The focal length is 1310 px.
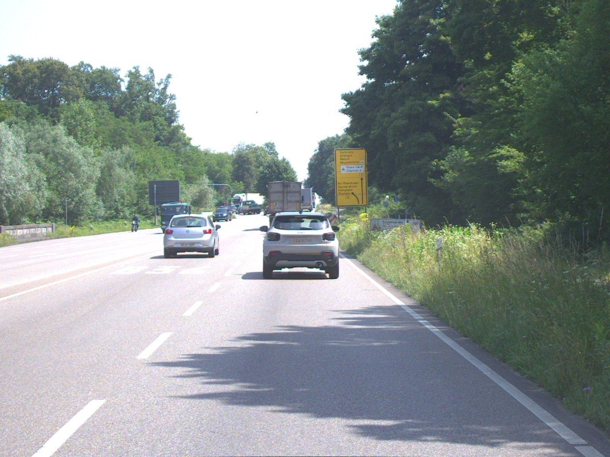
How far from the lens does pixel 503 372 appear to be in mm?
12871

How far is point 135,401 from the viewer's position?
10.8 metres

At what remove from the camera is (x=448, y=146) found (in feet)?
256

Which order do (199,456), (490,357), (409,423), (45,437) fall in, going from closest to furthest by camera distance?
1. (199,456)
2. (45,437)
3. (409,423)
4. (490,357)

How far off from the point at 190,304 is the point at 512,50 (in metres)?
28.6

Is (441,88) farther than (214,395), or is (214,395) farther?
(441,88)

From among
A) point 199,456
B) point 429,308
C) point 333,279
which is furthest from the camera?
point 333,279

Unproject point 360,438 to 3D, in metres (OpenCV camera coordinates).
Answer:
(0.38, 1.44, 9.04)

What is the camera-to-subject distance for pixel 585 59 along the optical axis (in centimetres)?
3936

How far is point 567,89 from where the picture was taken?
3842cm

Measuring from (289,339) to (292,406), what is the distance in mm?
5674

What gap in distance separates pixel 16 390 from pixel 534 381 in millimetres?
4657

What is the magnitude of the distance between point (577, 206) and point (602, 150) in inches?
289

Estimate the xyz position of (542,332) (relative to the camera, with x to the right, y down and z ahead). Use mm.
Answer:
(2359, 1024, 12987)

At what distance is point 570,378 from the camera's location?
409 inches

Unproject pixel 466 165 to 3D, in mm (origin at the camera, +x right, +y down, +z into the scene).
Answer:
(8714, -3353, 70461)

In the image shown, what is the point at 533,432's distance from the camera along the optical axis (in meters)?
9.23

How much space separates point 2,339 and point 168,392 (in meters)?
5.48

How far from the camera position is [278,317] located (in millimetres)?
19682

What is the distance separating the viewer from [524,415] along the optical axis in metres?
10.2

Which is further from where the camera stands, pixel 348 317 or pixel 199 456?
pixel 348 317

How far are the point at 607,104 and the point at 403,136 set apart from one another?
33455 mm

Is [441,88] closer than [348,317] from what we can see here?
No
